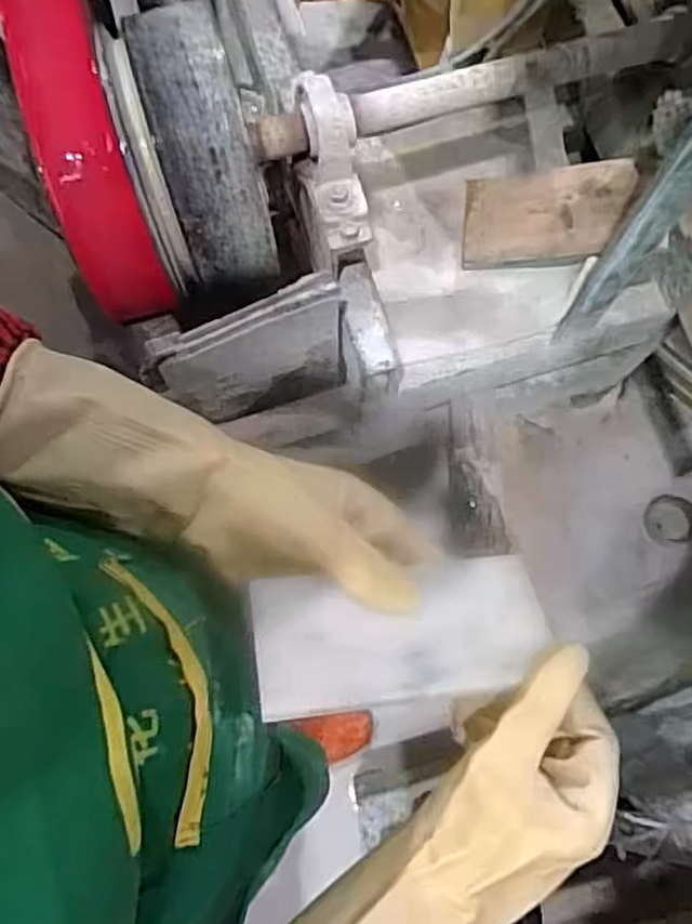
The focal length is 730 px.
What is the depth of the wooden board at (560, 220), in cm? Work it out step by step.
Endpoints: (463, 219), (634, 195)
True span ≈ 21.6 cm
Span in the image = √((634 − 463)² + (219 − 195)²) = 173 px
Distance = focal length × true span ÷ span in the image = 730 × 21.6 ÷ 173 = 91.1 cm
